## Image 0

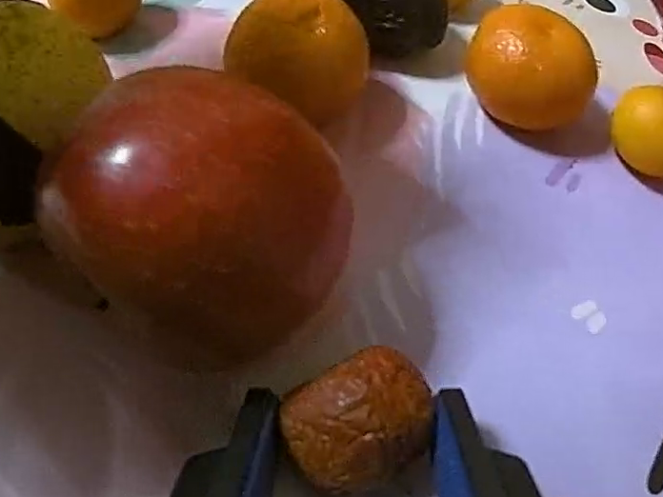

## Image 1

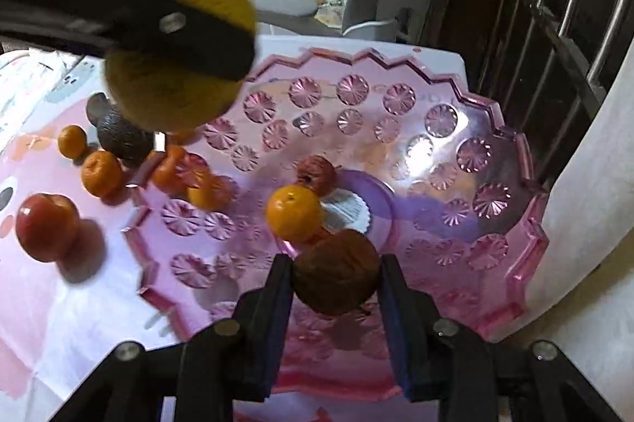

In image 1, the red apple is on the left.
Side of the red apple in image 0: left.
